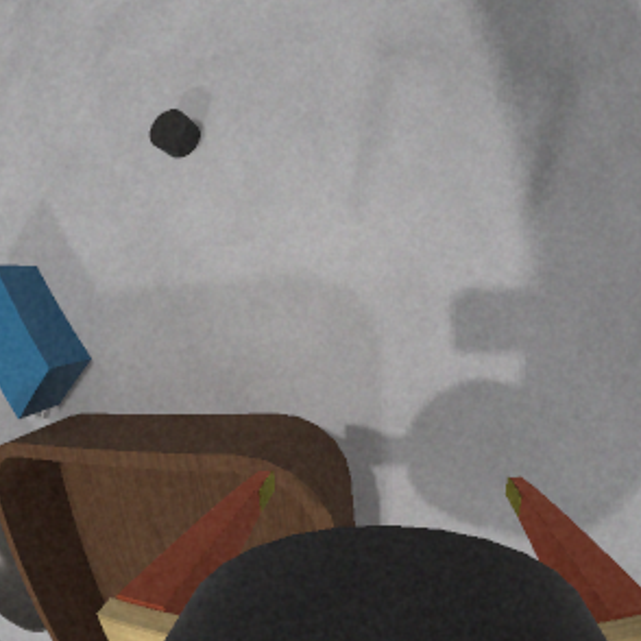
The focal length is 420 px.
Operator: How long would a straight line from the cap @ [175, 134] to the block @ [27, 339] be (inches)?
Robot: 5.3
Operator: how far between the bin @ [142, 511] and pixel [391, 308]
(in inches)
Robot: 7.7
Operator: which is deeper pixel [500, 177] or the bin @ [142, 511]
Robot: bin @ [142, 511]
